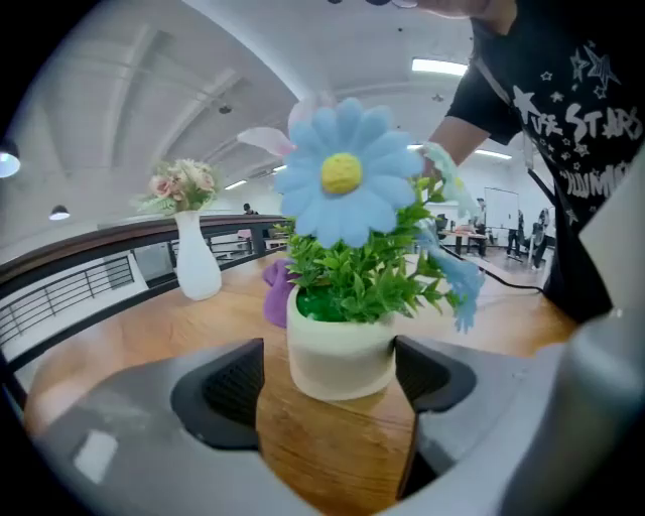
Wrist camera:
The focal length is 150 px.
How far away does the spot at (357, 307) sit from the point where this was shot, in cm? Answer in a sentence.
The spot at (357, 307) appears at a camera distance of 7.6 centimetres.

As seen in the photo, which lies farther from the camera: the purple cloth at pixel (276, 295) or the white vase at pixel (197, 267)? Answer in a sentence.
Of the purple cloth at pixel (276, 295) and the white vase at pixel (197, 267), the one with the larger depth is the white vase.

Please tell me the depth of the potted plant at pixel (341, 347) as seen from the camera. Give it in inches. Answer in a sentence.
From the lens, the potted plant at pixel (341, 347) is about 3.0 inches away.

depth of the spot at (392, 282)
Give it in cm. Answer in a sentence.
The camera sees the spot at (392, 282) at a depth of 7.5 centimetres.

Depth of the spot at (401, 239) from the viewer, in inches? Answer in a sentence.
From the viewpoint of this photo, the spot at (401, 239) is 2.8 inches away.

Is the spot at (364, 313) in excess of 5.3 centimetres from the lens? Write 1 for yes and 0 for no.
1

